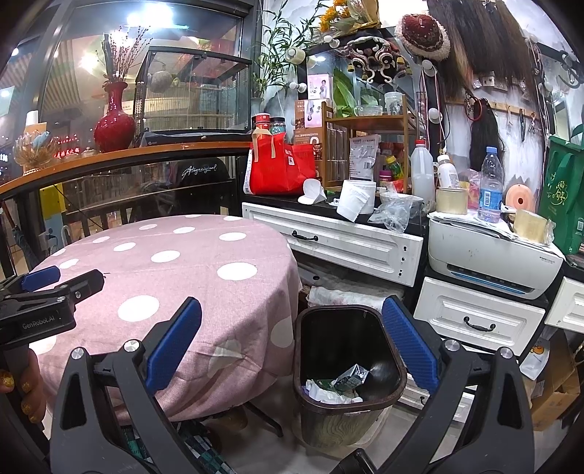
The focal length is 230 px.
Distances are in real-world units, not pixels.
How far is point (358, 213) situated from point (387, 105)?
0.43 m

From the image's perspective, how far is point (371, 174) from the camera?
78.8cm

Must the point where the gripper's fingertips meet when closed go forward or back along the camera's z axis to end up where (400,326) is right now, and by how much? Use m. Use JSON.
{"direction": "back", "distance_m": 0.040}

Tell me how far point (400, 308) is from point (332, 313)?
19.12 inches

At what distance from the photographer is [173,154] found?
2.517 ft

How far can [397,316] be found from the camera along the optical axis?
94mm

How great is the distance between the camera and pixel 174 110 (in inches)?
34.72

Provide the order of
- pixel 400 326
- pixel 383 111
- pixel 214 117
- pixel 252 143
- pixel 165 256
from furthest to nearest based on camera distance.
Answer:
pixel 214 117 > pixel 252 143 > pixel 383 111 > pixel 165 256 > pixel 400 326

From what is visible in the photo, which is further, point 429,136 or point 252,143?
point 252,143

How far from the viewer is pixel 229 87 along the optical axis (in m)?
1.15

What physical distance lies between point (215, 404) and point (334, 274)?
74.4 centimetres

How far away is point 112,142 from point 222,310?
101.6cm

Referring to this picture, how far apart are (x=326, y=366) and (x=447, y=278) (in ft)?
1.45

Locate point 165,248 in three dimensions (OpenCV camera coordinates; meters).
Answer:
(-0.313, 0.029, 0.487)

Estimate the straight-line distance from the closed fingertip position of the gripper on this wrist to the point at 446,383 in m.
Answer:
0.10

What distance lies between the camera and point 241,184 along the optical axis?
5.153 feet

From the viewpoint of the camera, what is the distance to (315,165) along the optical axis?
100.2 centimetres

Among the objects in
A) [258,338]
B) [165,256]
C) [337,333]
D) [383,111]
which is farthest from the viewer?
[383,111]

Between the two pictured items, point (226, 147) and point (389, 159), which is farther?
point (226, 147)

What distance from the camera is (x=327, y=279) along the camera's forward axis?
2.898 ft

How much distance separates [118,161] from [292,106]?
101.5 cm

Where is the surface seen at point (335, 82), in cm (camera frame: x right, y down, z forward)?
(17.0, -61.5, 73.2)

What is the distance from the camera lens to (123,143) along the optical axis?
2.539 ft

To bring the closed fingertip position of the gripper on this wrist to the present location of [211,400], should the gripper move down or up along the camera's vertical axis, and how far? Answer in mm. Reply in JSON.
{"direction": "down", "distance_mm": 170}

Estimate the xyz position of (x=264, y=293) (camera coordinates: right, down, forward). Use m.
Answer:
(-0.043, 0.084, 0.323)

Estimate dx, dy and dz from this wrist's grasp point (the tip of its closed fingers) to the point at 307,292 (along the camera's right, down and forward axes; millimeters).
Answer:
(54, 184, 730)
